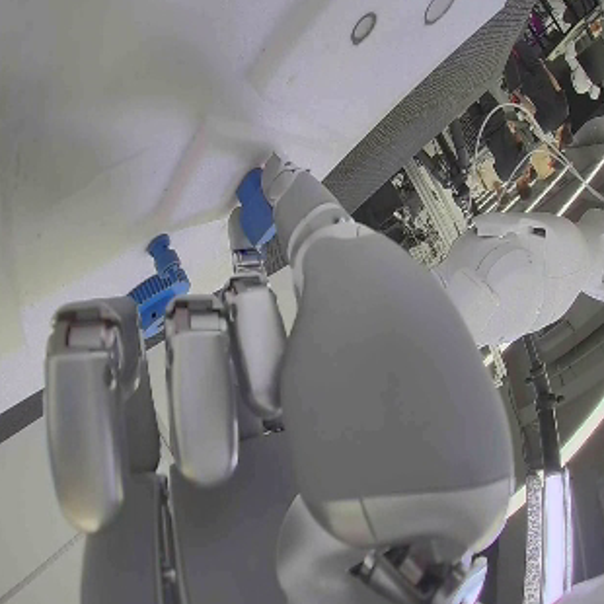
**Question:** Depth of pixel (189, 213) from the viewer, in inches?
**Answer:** ~5.1 in.

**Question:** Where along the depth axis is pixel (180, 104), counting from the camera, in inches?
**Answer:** ~2.6 in.

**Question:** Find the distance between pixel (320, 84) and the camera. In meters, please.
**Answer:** ~0.102 m.

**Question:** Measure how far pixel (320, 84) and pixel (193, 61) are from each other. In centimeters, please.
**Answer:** ~6.5 cm.

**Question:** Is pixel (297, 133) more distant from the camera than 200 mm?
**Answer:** No.

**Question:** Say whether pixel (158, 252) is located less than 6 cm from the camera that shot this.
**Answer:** No.

